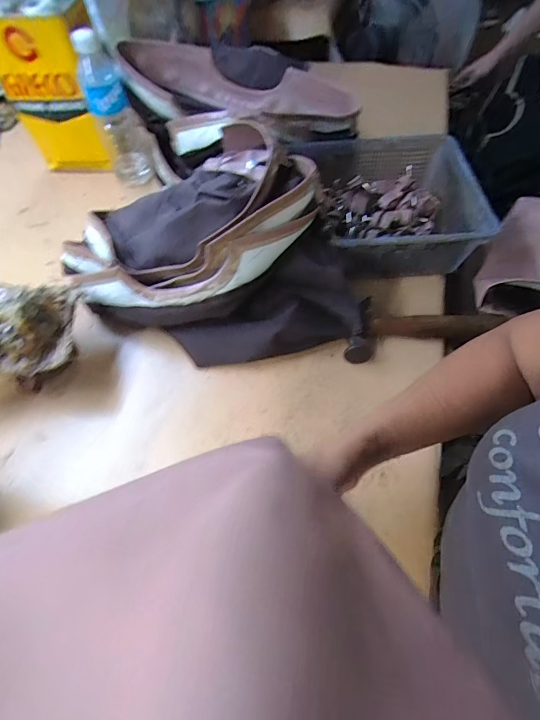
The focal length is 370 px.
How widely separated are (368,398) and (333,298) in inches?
5.02

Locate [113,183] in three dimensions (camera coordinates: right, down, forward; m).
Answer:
(-0.286, -0.323, 0.679)

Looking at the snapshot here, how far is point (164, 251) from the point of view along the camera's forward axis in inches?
18.70

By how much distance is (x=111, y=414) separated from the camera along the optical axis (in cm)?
45.7

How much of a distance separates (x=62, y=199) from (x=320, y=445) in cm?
64.1

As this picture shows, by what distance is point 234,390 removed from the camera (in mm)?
453

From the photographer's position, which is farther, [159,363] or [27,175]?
[27,175]

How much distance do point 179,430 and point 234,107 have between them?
0.545 metres

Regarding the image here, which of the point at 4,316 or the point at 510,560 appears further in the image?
the point at 4,316

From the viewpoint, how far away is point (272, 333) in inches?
17.66

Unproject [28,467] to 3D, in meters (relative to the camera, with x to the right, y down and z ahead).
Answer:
(-0.273, 0.122, 0.419)

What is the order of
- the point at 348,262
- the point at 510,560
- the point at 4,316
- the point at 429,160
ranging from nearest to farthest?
the point at 510,560, the point at 4,316, the point at 348,262, the point at 429,160

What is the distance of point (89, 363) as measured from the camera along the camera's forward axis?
49.2 cm

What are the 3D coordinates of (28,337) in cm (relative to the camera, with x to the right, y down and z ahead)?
(-25.6, -2.3, 39.4)

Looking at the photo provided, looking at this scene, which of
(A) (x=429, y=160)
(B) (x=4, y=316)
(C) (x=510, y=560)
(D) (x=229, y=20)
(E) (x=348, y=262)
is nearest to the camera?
(C) (x=510, y=560)

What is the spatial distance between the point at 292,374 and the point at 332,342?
0.066 metres

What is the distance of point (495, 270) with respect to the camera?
53.6 centimetres

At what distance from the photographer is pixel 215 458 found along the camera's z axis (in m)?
0.240

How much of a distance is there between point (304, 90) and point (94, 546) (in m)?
0.653

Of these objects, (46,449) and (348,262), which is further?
(348,262)

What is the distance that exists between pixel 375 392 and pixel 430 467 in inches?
4.14

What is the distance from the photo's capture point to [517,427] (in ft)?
0.842

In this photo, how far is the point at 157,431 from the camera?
1.452 ft
